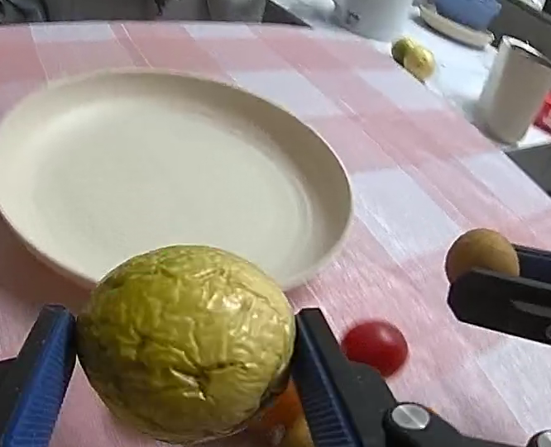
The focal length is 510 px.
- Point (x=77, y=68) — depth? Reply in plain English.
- I'd estimate 33.9 cm.
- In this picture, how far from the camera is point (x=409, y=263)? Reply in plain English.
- I'd say 27.8 cm.
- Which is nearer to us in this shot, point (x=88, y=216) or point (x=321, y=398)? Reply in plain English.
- It looks like point (x=321, y=398) is nearer.
